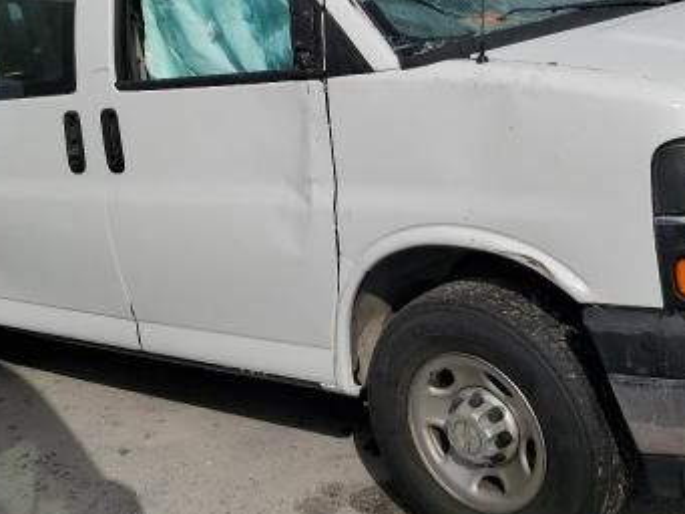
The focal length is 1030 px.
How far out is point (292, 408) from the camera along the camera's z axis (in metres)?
4.35

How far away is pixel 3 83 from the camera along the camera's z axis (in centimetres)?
418

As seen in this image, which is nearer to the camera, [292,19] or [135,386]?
[292,19]

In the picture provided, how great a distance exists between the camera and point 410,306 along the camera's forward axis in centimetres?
294

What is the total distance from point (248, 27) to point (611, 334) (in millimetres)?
1574

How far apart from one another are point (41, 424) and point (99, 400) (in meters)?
0.28

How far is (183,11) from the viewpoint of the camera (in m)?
3.52

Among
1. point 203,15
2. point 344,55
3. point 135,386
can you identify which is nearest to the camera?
point 344,55

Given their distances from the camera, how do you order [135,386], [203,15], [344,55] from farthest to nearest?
[135,386]
[203,15]
[344,55]

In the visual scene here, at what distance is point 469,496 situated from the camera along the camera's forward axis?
2.98 m

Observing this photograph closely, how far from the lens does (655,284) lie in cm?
243

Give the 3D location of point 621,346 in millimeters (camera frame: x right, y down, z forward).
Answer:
(675, 216, 2478)

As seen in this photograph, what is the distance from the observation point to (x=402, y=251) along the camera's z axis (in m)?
2.95

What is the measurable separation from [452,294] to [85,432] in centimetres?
226

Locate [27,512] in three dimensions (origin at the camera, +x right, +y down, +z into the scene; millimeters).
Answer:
(-1139, 926, 3845)

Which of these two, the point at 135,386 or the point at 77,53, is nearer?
the point at 77,53

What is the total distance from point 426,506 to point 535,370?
2.21 ft

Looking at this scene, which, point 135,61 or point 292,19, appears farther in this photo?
point 135,61

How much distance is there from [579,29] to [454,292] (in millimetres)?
889

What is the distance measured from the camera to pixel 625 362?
248 cm

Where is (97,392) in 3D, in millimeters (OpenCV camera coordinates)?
(-1152, 637, 4966)

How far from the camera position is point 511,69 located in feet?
8.64

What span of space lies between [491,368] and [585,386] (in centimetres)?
27
